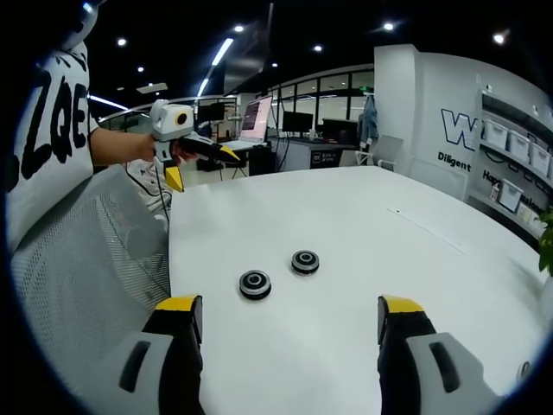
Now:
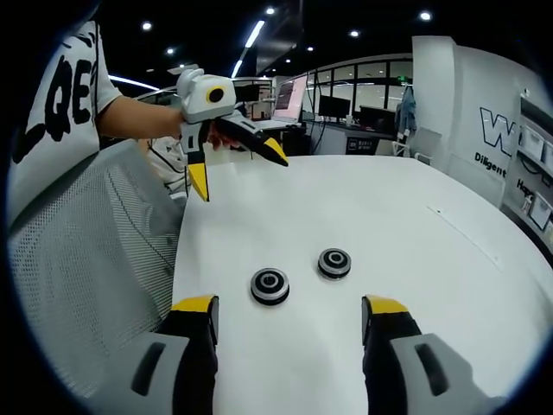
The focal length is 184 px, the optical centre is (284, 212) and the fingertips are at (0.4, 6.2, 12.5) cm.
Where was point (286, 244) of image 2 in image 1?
[262, 250]
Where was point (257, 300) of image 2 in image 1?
[246, 296]
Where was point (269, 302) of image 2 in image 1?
[256, 296]
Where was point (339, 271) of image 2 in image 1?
[309, 267]
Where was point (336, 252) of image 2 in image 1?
[306, 253]
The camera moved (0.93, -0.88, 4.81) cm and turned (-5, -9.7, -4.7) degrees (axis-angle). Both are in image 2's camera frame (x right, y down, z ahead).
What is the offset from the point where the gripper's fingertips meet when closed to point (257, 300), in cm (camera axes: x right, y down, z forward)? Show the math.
Match in image 1: (246, 296)
Lens distortion: small
Corrected for the turn = (246, 296) rotated by (5, 9.7, 4.7) degrees = (273, 274)
Parallax in y = 274 - 300 = -26 px
Pixels from centre = 274 - 212 = 62 px
Depth = (focal length * move down - pixels from centre * move ahead) / parallax = (184 * (-0.88) - 62 * 4.81) / (-26) = (-161.92 - 298.22) / (-26) = -460.14 / (-26) = 17.7 cm
Right of the camera ~ -2.8 cm
Down from the camera ~ 9.2 cm
Offset = (right, down, depth) - fingertips = (-2.8, 9.2, 17.7) - (0.4, 6.2, 12.5) = (-3.2, 3.0, 5.2) cm
Between the fingers? no
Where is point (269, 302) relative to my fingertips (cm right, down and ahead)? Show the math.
Match in image 1: (256, 296)
Lens distortion: small
Corrected for the turn = (256, 296) rotated by (5, 9.7, 4.7) degrees = (282, 275)
Parallax in y = 275 - 302 = -27 px
Pixels from centre = 275 - 212 = 63 px
Depth = (focal length * move down - pixels from centre * move ahead) / parallax = (184 * (-0.88) - 63 * 4.81) / (-27) = (-161.92 - 303.03) / (-27) = -464.95 / (-27) = 17.2 cm
Right of the camera ~ -1.5 cm
Down from the camera ~ 9.1 cm
Offset = (right, down, depth) - fingertips = (-1.5, 9.1, 17.2) - (0.4, 6.2, 12.5) = (-1.9, 2.9, 4.7) cm
Between the fingers? no
